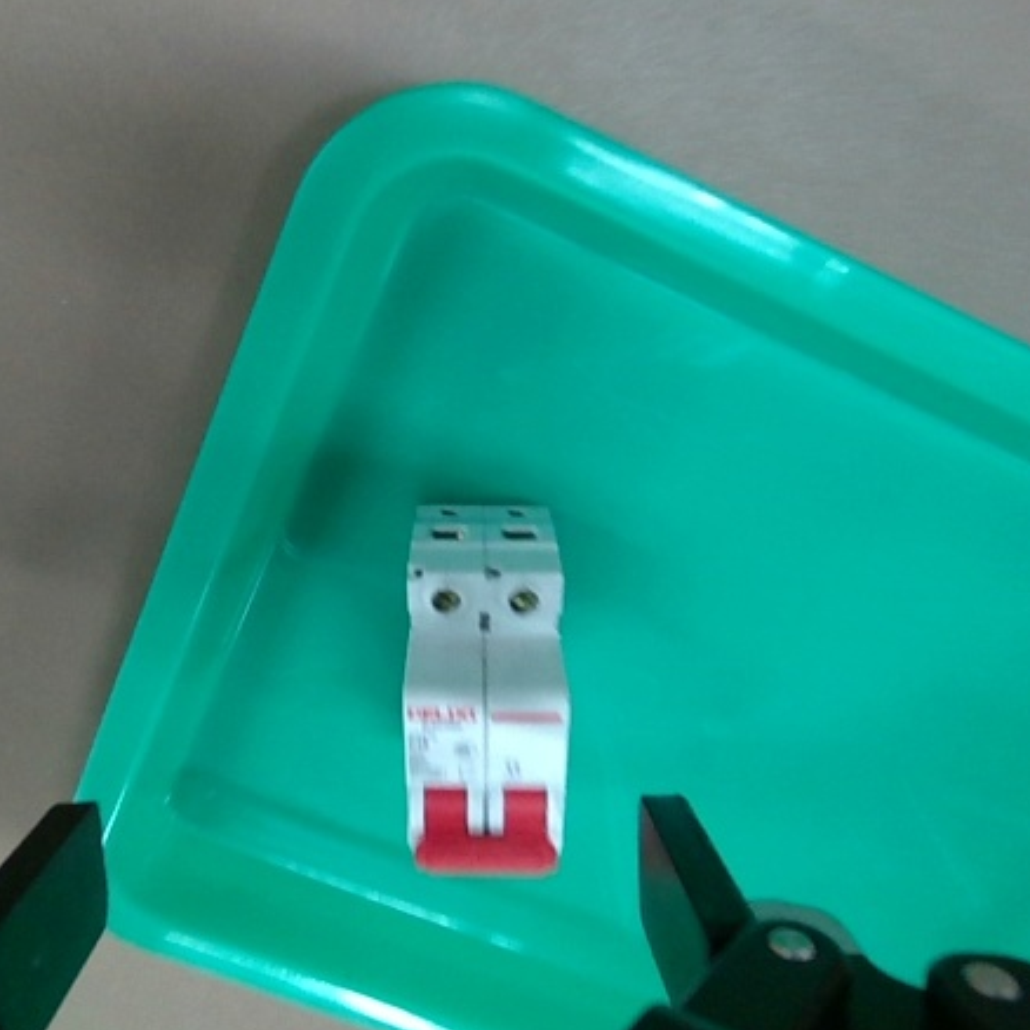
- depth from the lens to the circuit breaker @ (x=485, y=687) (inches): 7.5
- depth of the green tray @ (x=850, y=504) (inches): 9.4
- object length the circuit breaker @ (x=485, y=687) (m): 0.088
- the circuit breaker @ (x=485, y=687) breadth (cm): 3.4
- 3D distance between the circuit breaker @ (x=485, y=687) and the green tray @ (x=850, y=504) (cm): 11.5
